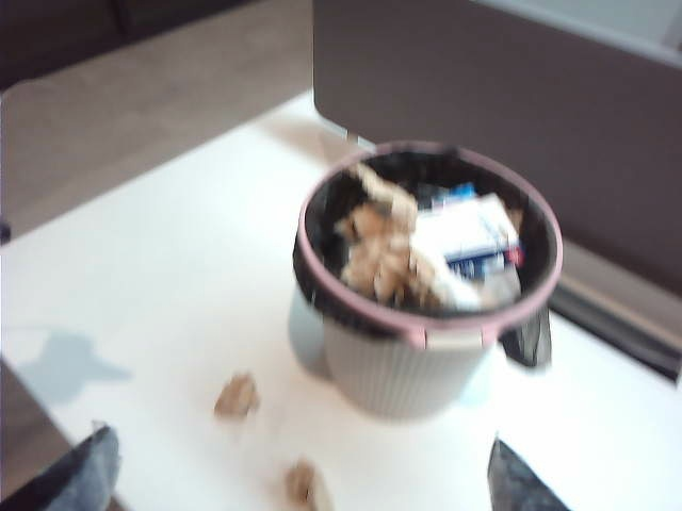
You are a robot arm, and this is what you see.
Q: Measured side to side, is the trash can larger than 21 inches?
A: nope
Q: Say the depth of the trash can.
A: 17.9 inches
